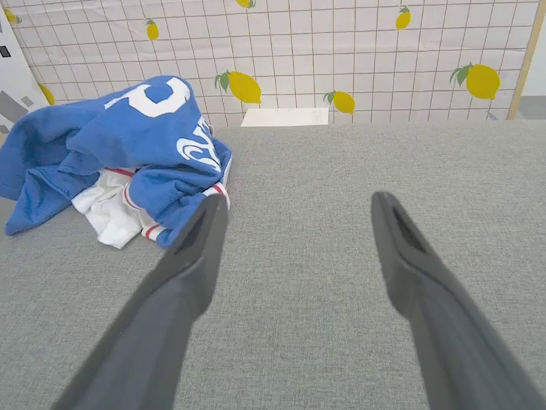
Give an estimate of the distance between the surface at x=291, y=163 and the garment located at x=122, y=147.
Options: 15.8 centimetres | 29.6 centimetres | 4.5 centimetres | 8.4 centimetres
15.8 centimetres
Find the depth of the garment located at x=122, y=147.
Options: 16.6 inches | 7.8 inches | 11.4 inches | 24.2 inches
11.4 inches
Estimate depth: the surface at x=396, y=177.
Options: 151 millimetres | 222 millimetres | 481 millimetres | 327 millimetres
327 millimetres
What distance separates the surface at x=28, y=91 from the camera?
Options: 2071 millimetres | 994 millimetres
994 millimetres
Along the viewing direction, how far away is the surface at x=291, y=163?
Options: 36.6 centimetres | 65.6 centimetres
36.6 centimetres
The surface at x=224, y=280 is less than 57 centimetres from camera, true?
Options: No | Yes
Yes
